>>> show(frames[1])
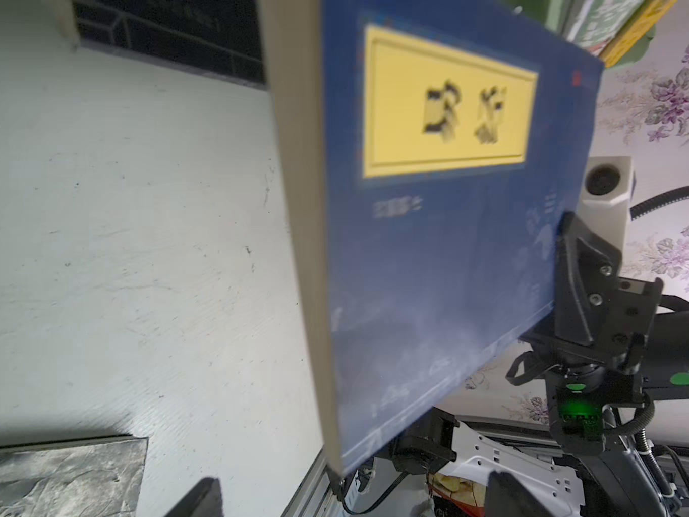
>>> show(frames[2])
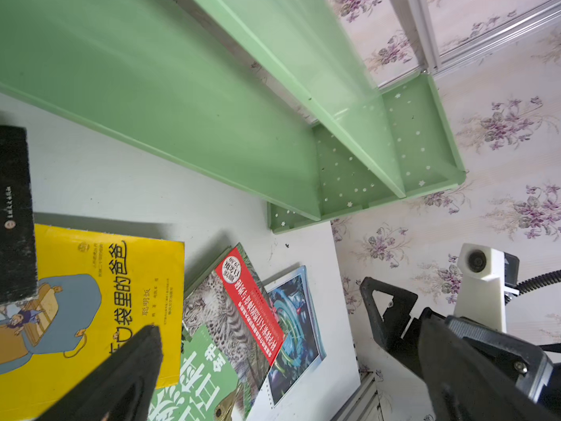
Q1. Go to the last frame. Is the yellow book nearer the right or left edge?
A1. Left

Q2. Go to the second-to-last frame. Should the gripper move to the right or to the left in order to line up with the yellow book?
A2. Right

